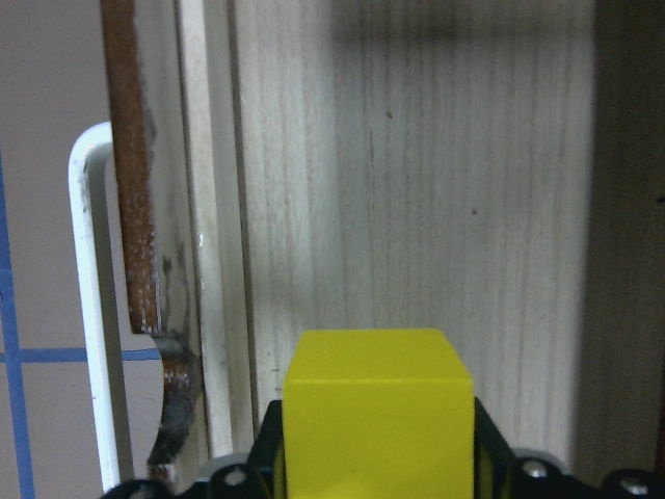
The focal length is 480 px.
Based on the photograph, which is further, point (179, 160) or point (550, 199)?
point (550, 199)

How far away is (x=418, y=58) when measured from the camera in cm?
19.5

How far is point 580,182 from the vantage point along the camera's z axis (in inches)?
7.99

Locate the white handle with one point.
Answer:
(88, 313)

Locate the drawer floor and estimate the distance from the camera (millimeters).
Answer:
(416,208), 204 millimeters

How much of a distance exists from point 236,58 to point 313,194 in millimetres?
62

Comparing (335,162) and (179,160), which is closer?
(179,160)

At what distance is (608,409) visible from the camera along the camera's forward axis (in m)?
0.218

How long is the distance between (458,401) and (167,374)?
91 mm

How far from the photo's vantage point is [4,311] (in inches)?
12.84

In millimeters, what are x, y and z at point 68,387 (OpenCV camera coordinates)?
(-187, 95, 336)

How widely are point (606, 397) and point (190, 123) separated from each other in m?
0.210

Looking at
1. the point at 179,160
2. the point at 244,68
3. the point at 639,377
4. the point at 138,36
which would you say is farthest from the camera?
the point at 639,377

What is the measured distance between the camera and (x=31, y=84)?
30.7cm

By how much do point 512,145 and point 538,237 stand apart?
1.61 inches

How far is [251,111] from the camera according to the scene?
0.644ft

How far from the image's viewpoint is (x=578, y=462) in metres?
0.222

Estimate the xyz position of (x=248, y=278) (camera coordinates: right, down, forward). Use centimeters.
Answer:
(-3.7, 1.1, 20.6)

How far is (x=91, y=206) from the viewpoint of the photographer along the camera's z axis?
6.79 inches
